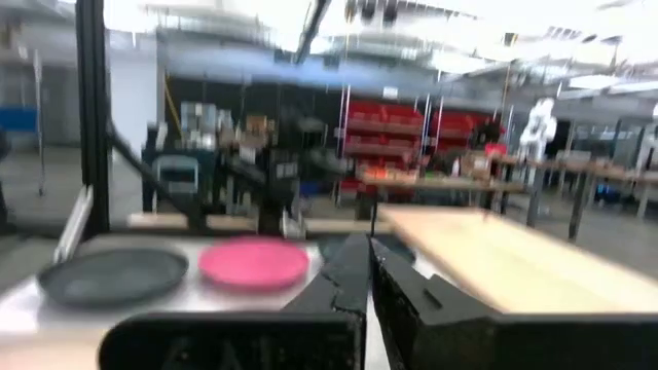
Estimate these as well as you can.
(1) From where the camera stands, is point [42, 324] or point [209, 127] closer?
Solution: point [42, 324]
(2) For this image, is point [382, 43] less than 10 ft away from the camera?
Solution: No.
(3) From the viewpoint of this shot, is point [64, 197] under 21 ft away?
Solution: Yes.
(4) Given point [307, 67] and point [476, 196], return the one closer to the camera.
Solution: point [476, 196]
(5) Estimate how far from the lens point [626, 112] is. Use feet. Number only.
Solution: 15.3
(6) what's the real distance point [209, 127] to point [64, 197]
Use feet. Number only.
Solution: 7.7
